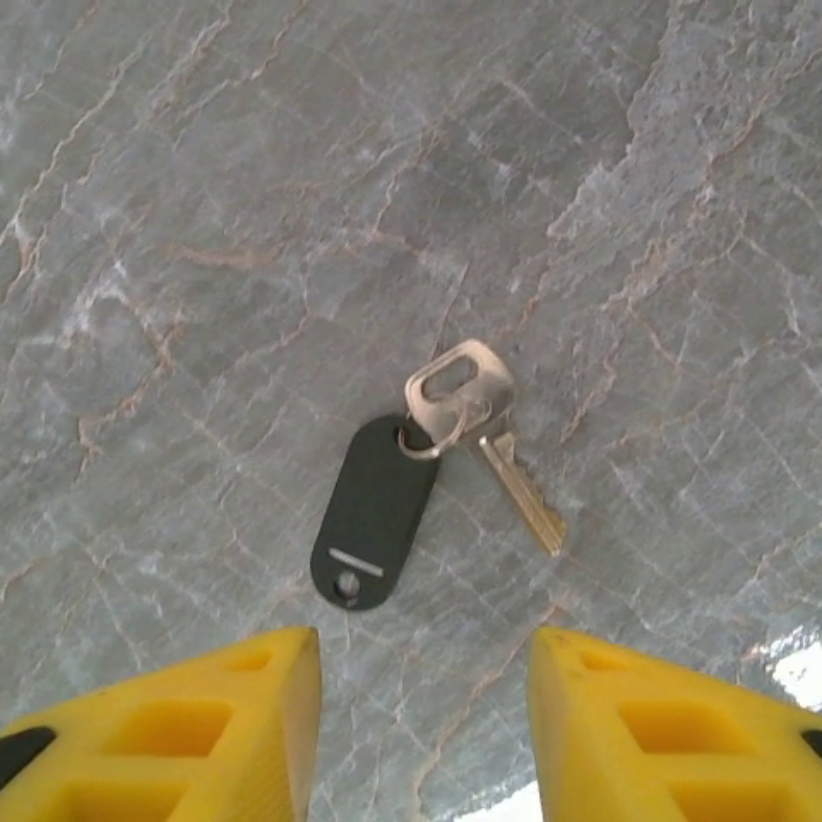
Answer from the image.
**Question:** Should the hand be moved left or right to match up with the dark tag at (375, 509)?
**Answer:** left

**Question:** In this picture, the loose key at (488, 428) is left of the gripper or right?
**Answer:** right

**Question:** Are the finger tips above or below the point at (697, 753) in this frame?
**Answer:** above

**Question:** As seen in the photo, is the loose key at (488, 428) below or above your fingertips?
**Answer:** above

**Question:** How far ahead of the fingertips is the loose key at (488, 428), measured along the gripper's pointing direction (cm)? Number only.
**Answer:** 7.1

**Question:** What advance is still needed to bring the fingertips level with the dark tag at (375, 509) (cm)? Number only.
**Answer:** 6.5

